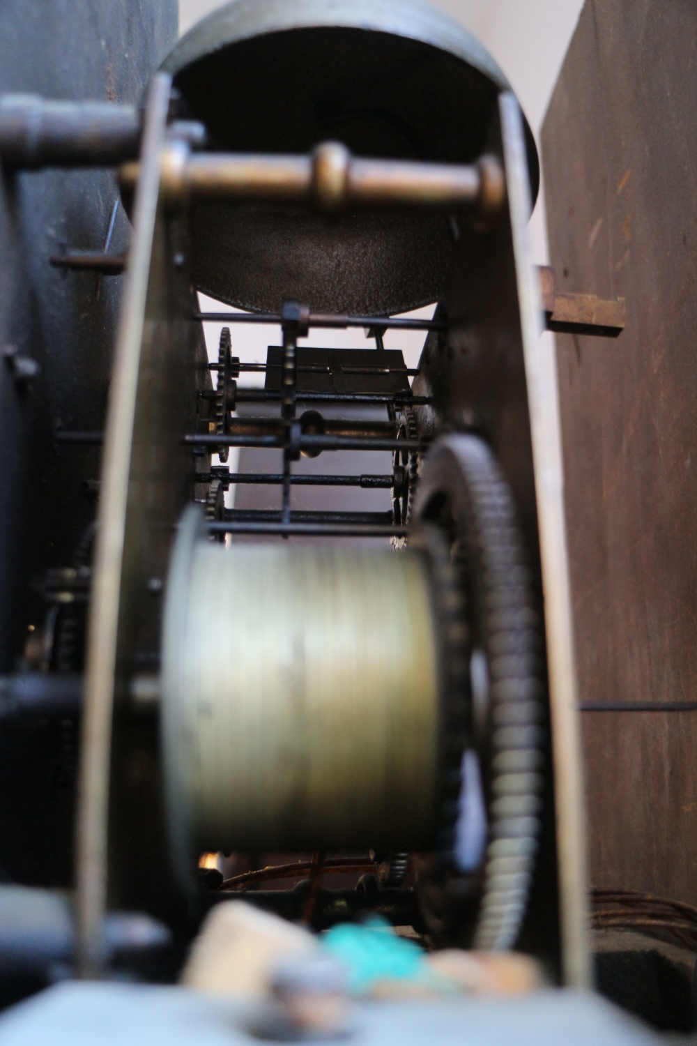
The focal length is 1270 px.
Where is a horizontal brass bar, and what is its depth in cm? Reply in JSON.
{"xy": [324, 178], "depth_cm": 23.1}
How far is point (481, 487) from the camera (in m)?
0.230
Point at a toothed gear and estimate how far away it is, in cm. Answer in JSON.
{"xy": [502, 698], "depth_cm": 20.8}
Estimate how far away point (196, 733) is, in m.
0.223
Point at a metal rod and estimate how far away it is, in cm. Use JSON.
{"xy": [325, 321], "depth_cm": 29.2}
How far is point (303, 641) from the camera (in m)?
0.230
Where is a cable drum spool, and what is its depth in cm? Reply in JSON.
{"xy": [300, 699], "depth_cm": 22.7}
